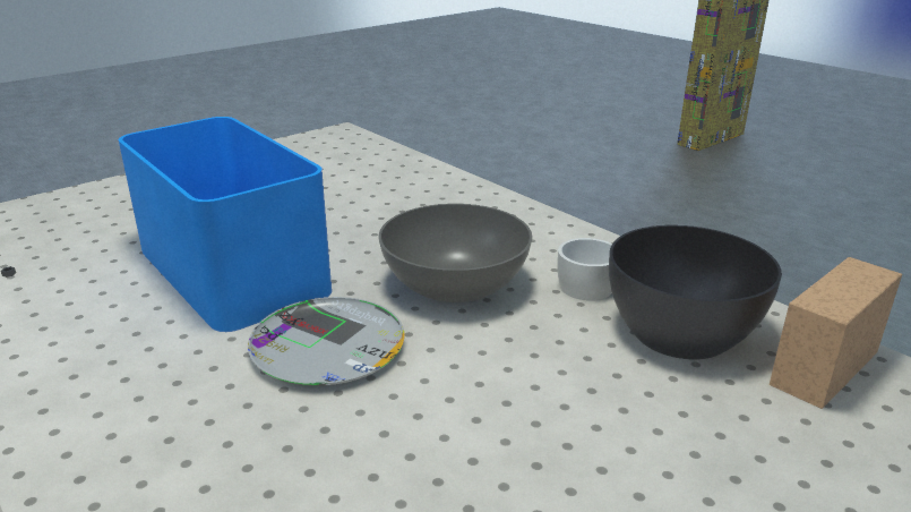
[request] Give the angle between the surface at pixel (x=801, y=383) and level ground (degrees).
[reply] 90°
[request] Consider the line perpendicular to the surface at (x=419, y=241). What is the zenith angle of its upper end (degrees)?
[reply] 56°
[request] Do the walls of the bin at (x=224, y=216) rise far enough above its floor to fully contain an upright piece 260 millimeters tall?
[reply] no
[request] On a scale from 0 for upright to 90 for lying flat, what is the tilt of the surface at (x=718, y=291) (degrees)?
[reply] 29°
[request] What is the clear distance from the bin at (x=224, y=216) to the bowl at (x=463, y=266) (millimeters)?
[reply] 53 millimeters
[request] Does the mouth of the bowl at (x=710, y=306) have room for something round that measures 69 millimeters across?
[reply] yes
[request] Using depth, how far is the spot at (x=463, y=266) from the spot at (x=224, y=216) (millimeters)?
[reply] 284 millimeters
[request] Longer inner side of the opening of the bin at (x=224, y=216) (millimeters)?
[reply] 243 millimeters
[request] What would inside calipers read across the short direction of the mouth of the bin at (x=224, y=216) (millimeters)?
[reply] 130 millimeters
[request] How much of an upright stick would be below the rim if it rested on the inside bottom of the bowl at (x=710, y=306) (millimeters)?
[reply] 78 millimeters
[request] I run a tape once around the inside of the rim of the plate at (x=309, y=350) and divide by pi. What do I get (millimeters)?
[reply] 146 millimeters
